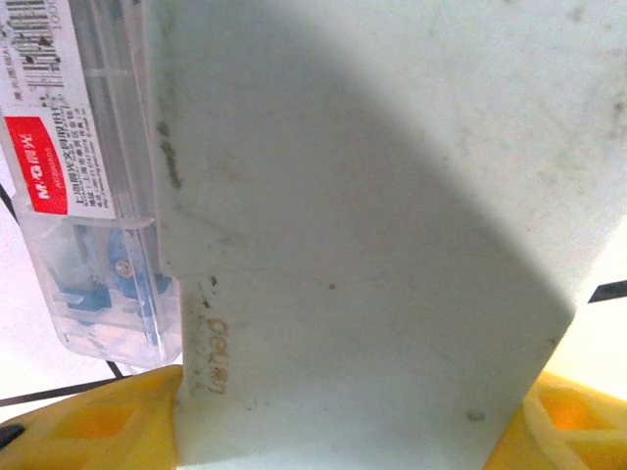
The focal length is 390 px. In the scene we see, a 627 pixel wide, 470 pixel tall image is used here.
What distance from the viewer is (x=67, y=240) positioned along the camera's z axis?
10.9 centimetres

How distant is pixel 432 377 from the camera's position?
0.062 meters

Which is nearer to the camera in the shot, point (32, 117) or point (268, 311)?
point (268, 311)

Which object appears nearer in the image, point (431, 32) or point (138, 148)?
point (431, 32)

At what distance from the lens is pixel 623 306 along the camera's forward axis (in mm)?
83

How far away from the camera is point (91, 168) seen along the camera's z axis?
92 millimetres

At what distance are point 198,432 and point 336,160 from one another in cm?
5.3

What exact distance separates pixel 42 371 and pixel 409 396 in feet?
0.530

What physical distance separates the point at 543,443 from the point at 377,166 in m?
0.048

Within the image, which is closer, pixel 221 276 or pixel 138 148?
pixel 221 276

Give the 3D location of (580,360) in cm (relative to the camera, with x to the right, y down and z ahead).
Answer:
(6.3, 2.9, 9.0)

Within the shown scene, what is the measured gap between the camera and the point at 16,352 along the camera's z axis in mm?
159

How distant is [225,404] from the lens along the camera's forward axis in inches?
2.78

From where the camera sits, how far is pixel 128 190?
0.313 ft

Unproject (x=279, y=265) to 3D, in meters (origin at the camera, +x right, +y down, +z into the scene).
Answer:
(-0.005, 0.004, 0.057)

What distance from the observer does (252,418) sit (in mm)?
71

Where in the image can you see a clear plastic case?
(88,196)

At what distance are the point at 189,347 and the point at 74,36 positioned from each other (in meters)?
0.068
